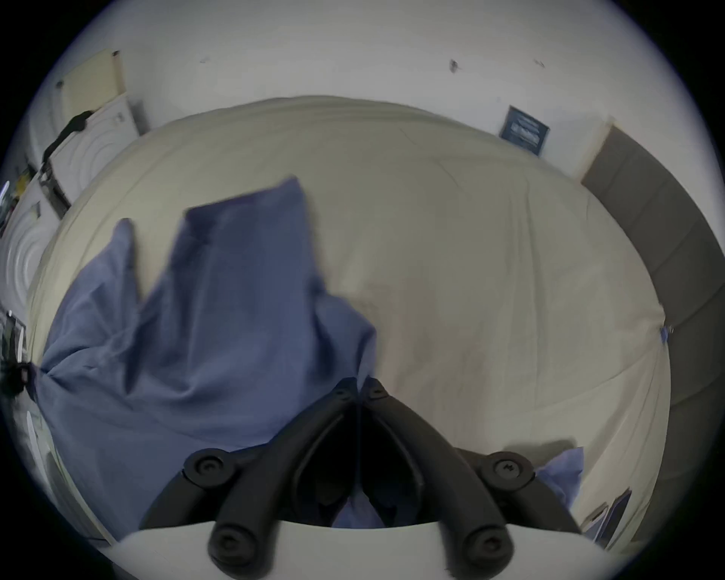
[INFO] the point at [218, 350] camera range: 11.2 cm
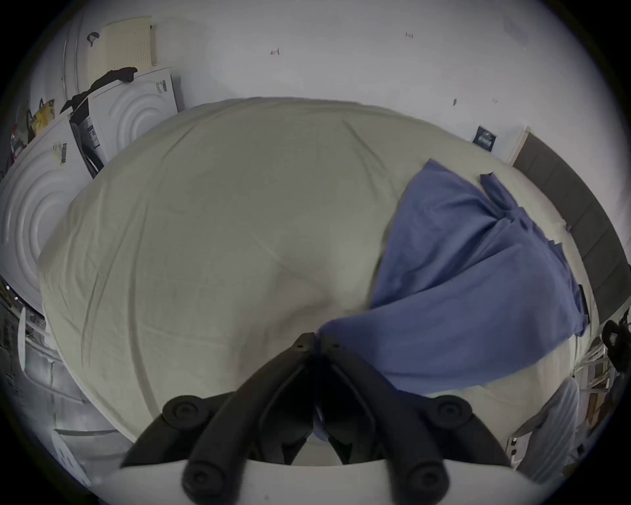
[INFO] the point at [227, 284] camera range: 14.8 cm
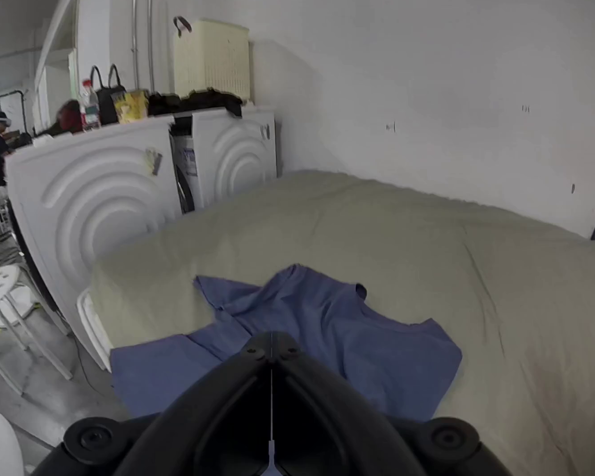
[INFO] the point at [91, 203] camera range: 56.6 cm
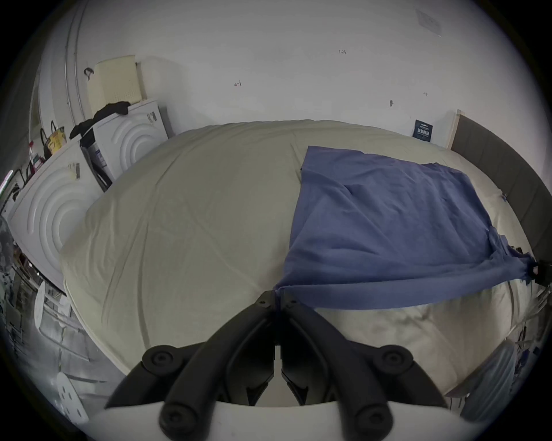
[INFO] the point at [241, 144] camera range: 54.9 cm
